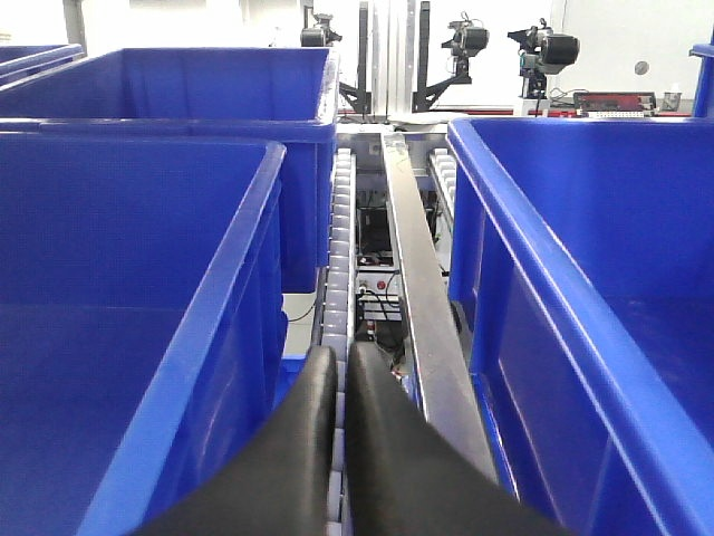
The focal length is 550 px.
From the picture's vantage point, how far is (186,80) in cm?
84.7

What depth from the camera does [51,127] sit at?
43.5 cm

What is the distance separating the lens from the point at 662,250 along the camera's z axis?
0.491 metres

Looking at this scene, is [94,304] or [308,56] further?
[308,56]

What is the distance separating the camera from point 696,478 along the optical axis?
14.0 cm

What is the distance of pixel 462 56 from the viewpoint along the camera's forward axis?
2.120 metres

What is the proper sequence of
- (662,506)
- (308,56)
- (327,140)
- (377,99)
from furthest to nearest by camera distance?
1. (377,99)
2. (308,56)
3. (327,140)
4. (662,506)

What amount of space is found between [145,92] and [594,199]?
664mm

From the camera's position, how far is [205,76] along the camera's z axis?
33.28 inches

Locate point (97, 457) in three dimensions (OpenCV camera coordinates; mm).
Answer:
(-150, 130, 340)

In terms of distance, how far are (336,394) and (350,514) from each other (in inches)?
0.90

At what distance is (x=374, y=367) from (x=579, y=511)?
0.173 m

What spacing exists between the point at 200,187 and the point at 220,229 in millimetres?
38

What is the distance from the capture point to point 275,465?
0.074 metres

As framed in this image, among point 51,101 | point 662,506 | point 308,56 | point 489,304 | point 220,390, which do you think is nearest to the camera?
point 662,506

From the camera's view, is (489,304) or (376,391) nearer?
(376,391)

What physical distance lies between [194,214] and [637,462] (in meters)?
0.366

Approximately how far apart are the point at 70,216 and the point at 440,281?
0.310 m

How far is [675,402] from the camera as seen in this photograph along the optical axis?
0.536 feet

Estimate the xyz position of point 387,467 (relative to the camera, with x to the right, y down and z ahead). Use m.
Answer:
(0.006, 0.030, 0.073)

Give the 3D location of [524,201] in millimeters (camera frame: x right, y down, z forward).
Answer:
(100, -24, 304)

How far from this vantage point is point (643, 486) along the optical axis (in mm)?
150

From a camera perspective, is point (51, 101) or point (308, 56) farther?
point (308, 56)
